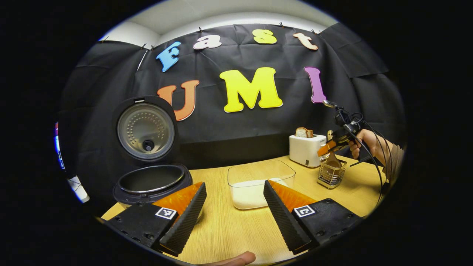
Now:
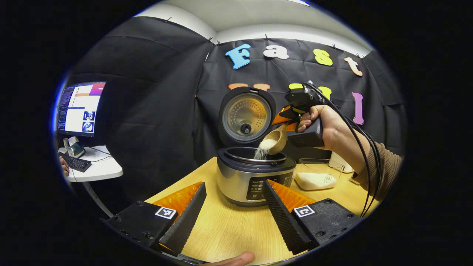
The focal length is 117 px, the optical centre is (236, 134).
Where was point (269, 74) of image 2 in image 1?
[198, 67]
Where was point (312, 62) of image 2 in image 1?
[250, 44]
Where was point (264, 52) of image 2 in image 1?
[194, 45]
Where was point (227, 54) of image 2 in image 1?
[158, 57]
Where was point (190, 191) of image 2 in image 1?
on the gripper
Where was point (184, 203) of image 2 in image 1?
on the gripper
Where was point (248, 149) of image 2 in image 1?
[156, 169]
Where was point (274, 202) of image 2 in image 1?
on the gripper
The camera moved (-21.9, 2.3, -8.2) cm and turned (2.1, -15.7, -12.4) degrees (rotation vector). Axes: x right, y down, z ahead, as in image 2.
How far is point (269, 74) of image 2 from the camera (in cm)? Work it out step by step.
Match in image 1: (198, 67)
Lens distortion: too large to triangulate
Depth by eye ≈ 76.4 cm
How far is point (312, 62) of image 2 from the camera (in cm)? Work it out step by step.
Match in image 1: (250, 44)
Lens distortion: too large to triangulate
Depth by eye ≈ 62.4 cm
